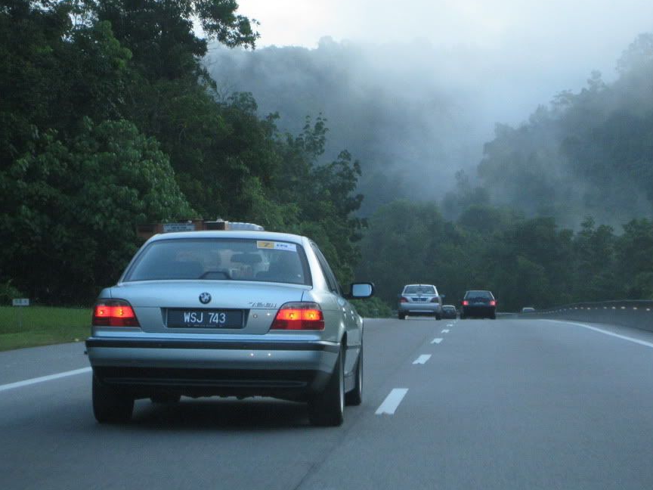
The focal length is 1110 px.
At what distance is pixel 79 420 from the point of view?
8.95m

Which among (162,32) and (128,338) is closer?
(128,338)

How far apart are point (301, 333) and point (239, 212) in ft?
142

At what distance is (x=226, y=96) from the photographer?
2347 inches

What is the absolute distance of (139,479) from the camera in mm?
6373

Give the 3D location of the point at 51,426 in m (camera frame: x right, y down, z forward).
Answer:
(-2.12, 1.39, 8.61)

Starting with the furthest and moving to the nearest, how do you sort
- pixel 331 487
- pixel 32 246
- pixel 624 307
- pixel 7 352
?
pixel 32 246 > pixel 624 307 > pixel 7 352 > pixel 331 487

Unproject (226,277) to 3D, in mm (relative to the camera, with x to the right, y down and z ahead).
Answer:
(-766, 246, 8534)

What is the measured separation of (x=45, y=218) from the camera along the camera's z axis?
130 ft

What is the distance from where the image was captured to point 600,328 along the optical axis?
29.6m

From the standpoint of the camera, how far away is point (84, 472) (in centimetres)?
657

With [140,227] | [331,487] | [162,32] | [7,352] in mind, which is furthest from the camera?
[162,32]

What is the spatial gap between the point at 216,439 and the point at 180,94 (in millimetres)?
42712

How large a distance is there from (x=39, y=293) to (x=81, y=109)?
7.29 meters

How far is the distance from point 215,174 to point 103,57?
8298 millimetres

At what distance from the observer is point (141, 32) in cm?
5302

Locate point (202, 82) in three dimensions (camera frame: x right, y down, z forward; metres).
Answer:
(-6.30, -8.26, 56.53)

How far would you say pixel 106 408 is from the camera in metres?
8.57

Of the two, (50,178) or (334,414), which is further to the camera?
(50,178)

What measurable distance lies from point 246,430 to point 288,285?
3.80ft

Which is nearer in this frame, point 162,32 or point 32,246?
point 32,246

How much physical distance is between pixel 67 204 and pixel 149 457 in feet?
109

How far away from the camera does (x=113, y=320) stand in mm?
8162
